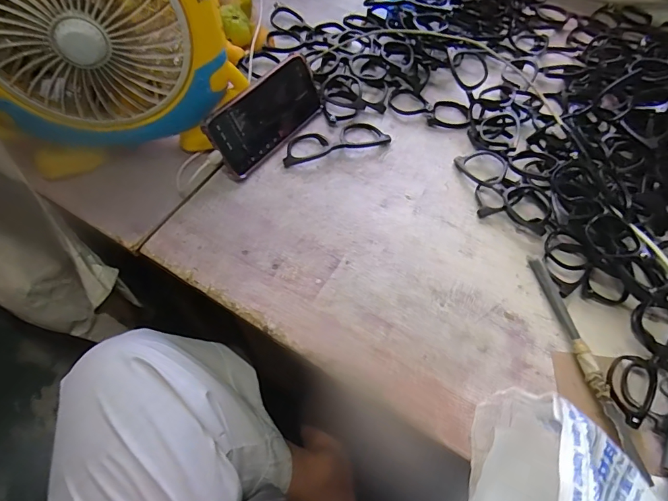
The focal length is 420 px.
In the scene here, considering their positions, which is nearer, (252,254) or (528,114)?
(252,254)

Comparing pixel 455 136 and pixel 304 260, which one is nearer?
pixel 304 260

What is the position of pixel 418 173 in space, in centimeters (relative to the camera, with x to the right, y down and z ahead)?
(10.8, -9.9, 52.5)

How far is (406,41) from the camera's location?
60.0 cm

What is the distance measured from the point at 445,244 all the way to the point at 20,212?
796 mm

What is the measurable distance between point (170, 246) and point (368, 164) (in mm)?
257

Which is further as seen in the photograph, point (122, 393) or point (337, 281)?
point (337, 281)

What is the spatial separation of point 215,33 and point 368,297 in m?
0.316

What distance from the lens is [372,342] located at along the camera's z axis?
41.1 cm

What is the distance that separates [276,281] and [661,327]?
16.27 inches

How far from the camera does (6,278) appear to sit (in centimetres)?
75.9

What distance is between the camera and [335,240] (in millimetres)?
469

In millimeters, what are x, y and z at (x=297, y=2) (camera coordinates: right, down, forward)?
(-61, -416, 696)

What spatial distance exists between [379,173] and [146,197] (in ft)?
0.911

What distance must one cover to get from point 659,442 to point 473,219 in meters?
0.277

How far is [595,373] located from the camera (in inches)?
15.26

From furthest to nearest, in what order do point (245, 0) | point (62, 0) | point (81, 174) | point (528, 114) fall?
point (245, 0), point (528, 114), point (81, 174), point (62, 0)

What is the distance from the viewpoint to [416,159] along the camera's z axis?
0.537m

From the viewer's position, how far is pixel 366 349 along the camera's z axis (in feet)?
1.335

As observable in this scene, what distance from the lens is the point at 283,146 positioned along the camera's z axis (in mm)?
528

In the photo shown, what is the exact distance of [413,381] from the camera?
0.394 metres

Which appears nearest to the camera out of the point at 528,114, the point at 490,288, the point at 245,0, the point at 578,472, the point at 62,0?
the point at 578,472

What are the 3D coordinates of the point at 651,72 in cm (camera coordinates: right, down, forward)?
(42.8, -23.9, 54.9)
